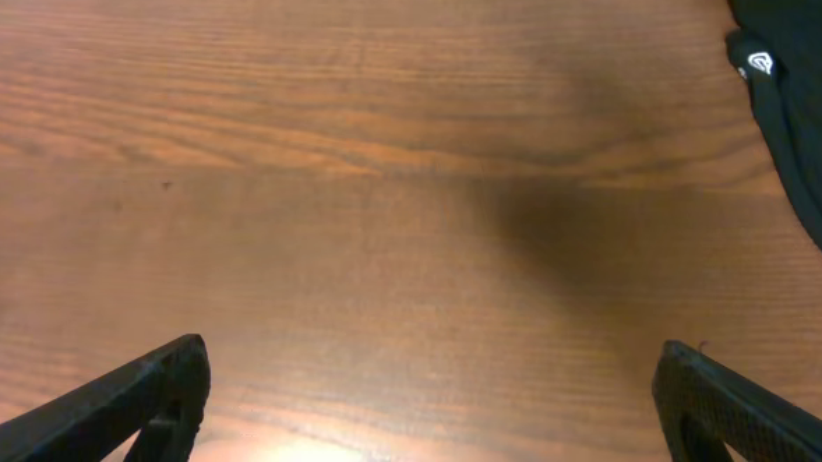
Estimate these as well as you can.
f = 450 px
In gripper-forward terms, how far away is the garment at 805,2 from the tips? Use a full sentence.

The gripper's remaining advance to be level with the garment at 805,2 is 28.7 centimetres.

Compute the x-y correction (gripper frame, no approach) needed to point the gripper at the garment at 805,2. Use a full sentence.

To center the garment at 805,2 on the tool axis, the gripper moves 26.8 centimetres right and 7.3 centimetres up.

